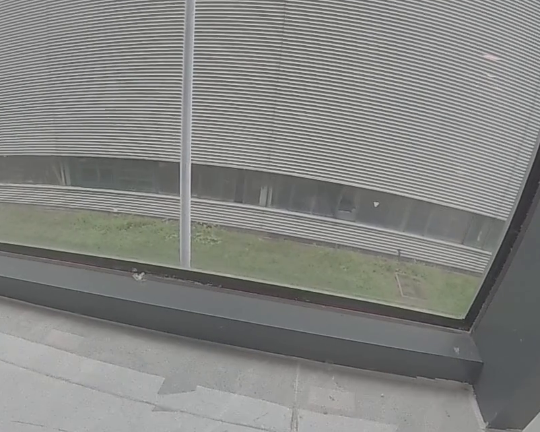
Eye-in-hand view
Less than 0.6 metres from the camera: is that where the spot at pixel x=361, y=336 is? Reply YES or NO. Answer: YES
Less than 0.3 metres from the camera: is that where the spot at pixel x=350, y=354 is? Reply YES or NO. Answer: NO
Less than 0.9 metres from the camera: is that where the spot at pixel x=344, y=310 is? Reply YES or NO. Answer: YES
